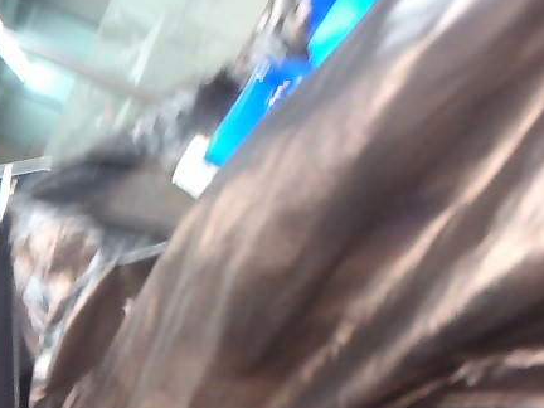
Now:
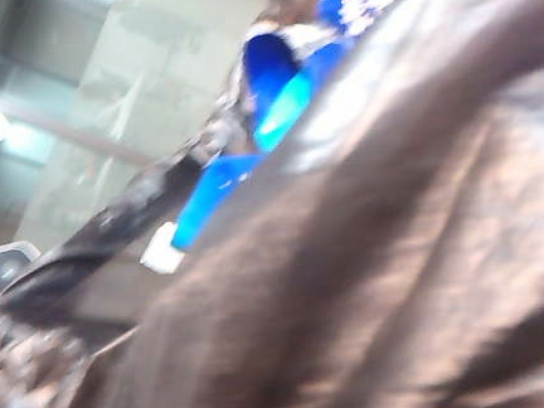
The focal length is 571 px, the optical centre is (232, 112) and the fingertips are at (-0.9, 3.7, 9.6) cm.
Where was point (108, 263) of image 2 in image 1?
[138, 172]
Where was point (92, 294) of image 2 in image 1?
[120, 196]
